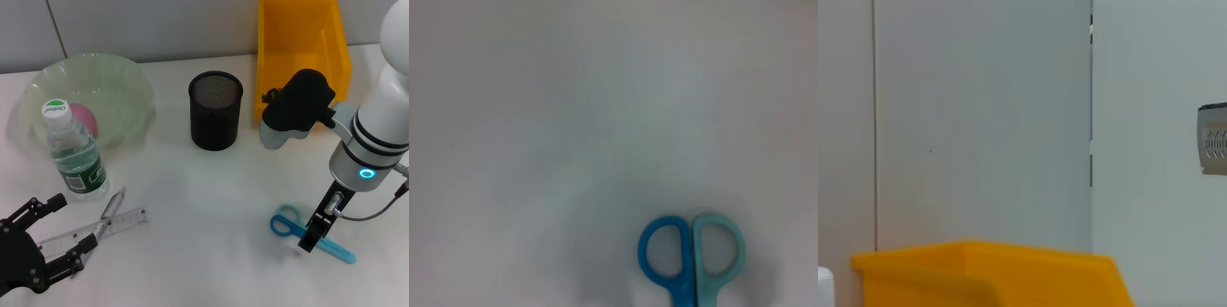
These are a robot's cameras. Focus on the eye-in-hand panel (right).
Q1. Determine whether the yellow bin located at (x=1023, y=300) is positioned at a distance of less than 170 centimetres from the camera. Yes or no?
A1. yes

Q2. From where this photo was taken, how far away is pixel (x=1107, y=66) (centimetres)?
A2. 100.2 centimetres

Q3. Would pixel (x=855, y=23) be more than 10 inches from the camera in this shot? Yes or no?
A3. yes

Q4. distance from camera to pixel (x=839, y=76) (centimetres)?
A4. 63.5 centimetres

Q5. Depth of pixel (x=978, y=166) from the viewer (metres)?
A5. 0.802 metres

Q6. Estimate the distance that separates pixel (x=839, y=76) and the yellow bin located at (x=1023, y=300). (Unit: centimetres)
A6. 25.8 centimetres

